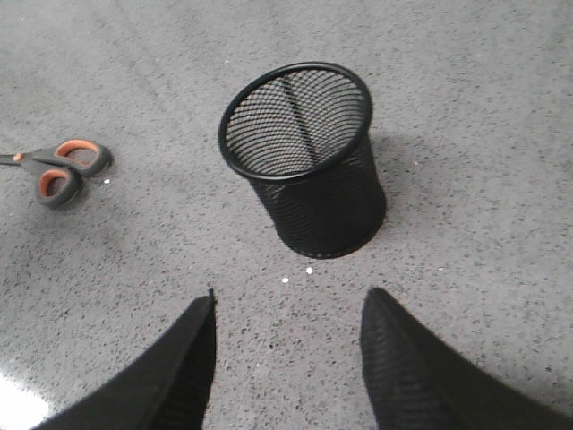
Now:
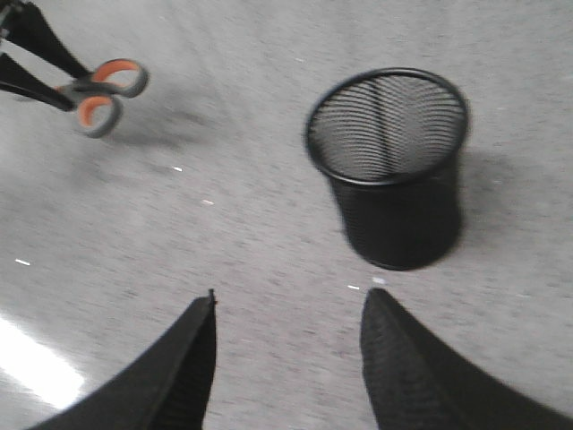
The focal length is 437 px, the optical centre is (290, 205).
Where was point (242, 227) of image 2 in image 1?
[176, 234]
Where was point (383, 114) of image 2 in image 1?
[297, 108]
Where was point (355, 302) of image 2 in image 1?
[287, 294]
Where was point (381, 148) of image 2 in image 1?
[299, 141]
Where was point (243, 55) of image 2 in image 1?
[172, 61]
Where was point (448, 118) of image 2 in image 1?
[355, 106]
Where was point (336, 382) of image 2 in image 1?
[272, 375]
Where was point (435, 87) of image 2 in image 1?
[340, 78]
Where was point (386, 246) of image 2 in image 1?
[310, 236]
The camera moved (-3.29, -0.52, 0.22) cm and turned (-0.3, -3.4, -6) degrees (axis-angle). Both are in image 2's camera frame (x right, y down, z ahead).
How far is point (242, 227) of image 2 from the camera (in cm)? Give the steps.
In image 1: (176, 234)
Lens distortion: small
With the camera's turn undone = (176, 234) rotated by (0.3, 3.4, 6) degrees = (201, 221)
Parallax in x = 201 - 242 = -41 px
Pixels from centre = 201 - 290 = -89 px
Depth = (focal length × move right - pixels from centre × move ahead) / parallax = (437 × (-3.29) - (-89) × 0.22) / (-41) = (-1437.73 - (-19.58)) / (-41) = -1418.15 / (-41) = 34.6 cm
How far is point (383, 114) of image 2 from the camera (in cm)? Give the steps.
In image 1: (297, 108)
Lens distortion: small
With the camera's turn undone = (297, 108) rotated by (0.3, 3.4, 6) degrees = (333, 108)
Parallax in x = 333 - 383 = -50 px
Pixels from centre = 333 - 290 = 43 px
Depth = (focal length × move right - pixels from centre × move ahead) / parallax = (437 × (-3.29) - 43 × 0.22) / (-50) = (-1437.73 - 9.46) / (-50) = -1447.19 / (-50) = 28.9 cm
